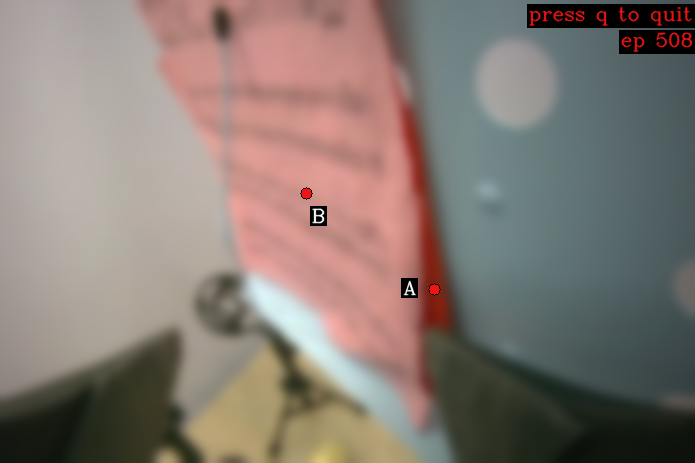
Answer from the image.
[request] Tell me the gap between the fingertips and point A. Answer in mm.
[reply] Approximately 51 mm.
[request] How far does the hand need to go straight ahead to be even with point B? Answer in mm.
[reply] Approximately 81 mm.
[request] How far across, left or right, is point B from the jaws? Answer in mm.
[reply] Right: 3 mm.
